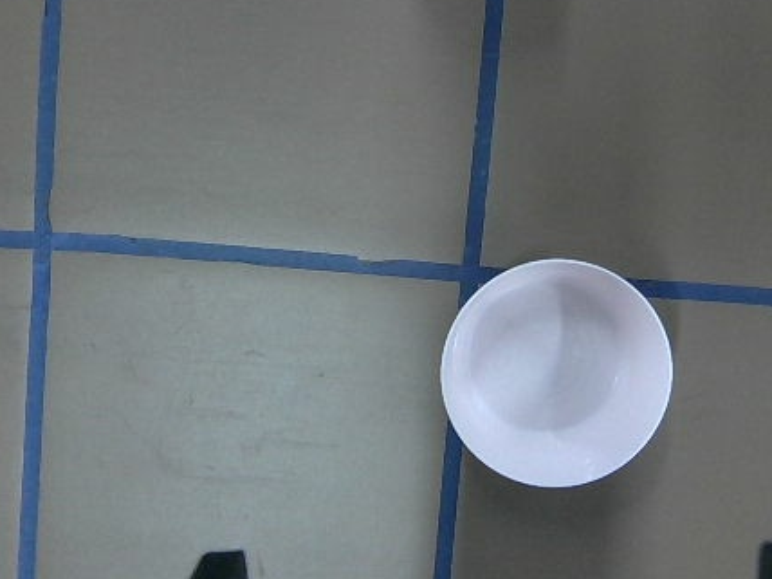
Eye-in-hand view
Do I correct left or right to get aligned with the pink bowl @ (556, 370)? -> right
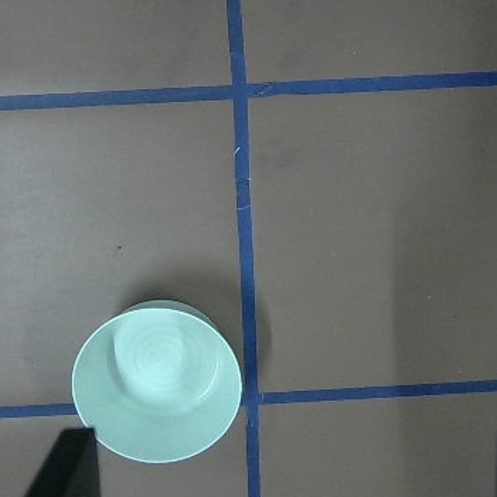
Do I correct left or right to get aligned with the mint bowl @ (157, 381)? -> left
